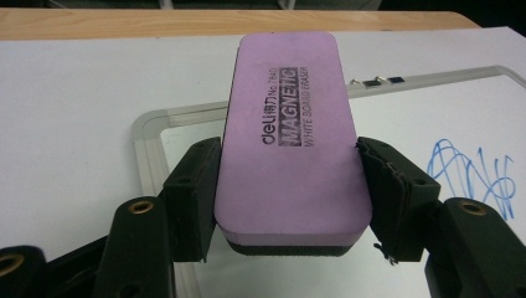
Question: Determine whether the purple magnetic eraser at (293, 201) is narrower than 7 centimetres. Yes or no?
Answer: yes

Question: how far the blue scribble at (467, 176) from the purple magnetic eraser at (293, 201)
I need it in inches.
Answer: approx. 8.0 inches

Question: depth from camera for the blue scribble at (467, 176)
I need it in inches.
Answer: approx. 8.3 inches

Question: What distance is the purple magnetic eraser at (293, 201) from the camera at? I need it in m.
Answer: approx. 0.079 metres

